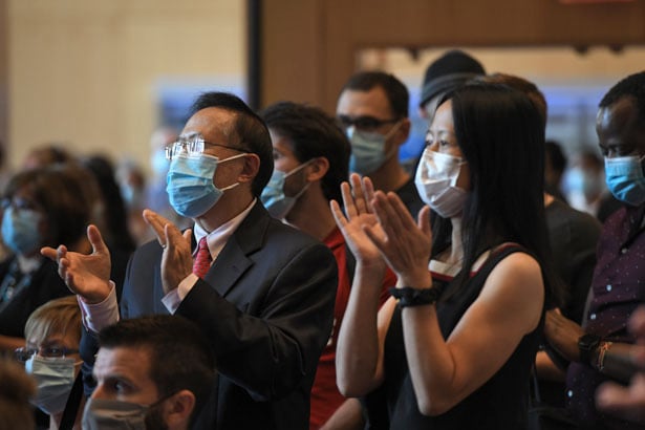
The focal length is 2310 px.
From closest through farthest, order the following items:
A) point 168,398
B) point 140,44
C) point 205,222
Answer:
point 168,398 < point 205,222 < point 140,44

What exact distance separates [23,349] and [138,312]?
2.66 ft

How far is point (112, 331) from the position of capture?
5578mm

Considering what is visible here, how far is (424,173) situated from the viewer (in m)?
5.99

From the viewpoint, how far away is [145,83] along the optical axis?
29.6 meters

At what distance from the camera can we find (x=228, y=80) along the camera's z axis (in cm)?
2977

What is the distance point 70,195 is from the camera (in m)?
9.31

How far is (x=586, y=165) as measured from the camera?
1912cm

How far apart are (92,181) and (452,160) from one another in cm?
474

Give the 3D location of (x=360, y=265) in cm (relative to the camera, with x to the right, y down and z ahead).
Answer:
(9, 12, 559)

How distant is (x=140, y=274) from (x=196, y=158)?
36cm

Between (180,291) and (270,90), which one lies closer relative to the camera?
(180,291)

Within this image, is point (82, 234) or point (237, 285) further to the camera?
point (82, 234)

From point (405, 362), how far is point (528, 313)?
44 centimetres

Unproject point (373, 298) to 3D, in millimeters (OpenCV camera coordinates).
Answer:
(124, 201, 5562)

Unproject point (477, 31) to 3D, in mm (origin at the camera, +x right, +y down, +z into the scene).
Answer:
(815, -961, 12141)

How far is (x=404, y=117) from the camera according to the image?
30.0 feet

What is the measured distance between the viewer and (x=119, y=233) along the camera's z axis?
12.7 metres

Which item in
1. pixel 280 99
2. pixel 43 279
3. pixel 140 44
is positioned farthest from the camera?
pixel 140 44

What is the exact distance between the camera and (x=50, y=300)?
8.02m

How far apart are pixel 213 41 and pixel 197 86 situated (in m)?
0.62

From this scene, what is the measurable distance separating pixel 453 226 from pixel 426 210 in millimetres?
735

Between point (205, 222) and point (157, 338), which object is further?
point (205, 222)
